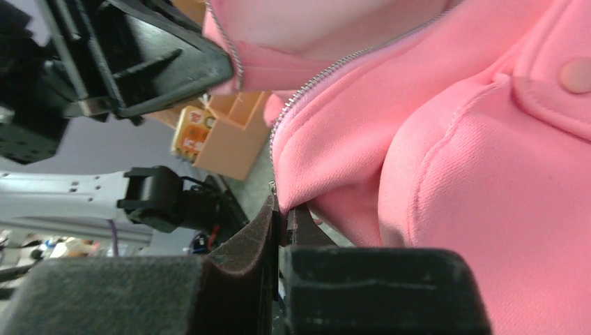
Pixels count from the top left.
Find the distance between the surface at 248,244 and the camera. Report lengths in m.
Around 0.087 meters

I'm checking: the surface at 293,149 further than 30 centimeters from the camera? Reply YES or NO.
NO

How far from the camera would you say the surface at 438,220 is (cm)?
Around 9.4 centimeters

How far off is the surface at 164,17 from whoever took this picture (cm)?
Around 17.7 centimeters

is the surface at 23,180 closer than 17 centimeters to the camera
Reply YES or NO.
NO

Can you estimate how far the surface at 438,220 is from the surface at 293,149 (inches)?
Around 2.4 inches

